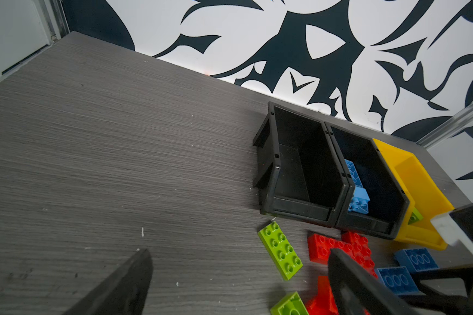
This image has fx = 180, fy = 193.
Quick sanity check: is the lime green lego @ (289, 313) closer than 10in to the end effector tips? yes
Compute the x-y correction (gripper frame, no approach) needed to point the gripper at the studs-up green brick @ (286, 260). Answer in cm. right 6.7cm, down 13.6cm
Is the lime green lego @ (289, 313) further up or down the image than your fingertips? down
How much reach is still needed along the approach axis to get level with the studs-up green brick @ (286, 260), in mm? roughly 97mm
